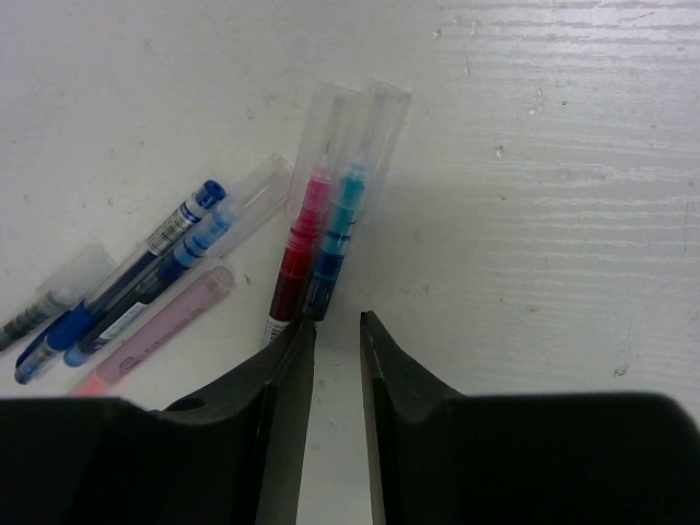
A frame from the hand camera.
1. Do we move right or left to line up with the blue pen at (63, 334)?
Left
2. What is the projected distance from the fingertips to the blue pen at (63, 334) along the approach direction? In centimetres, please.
1.7 cm
